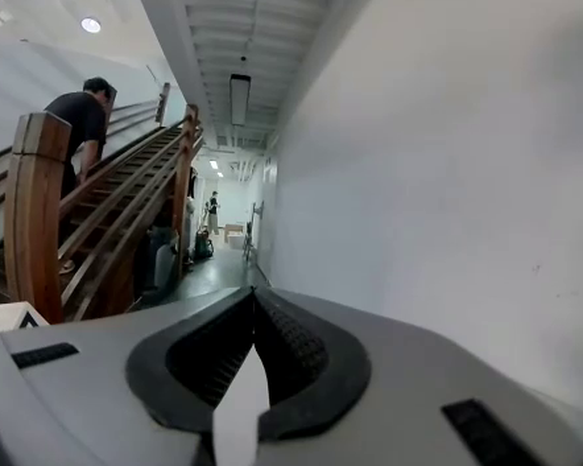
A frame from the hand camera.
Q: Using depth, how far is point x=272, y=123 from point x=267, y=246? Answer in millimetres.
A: It comes to 2039 millimetres.
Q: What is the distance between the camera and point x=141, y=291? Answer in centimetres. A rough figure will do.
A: It's roughly 166 centimetres from the lens.
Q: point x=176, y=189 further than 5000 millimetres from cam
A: no
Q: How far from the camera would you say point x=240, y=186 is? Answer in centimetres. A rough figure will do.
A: I'd say 382 centimetres.
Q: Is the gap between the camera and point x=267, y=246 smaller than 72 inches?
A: no
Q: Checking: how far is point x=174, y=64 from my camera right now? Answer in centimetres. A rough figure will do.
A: Maybe 129 centimetres.
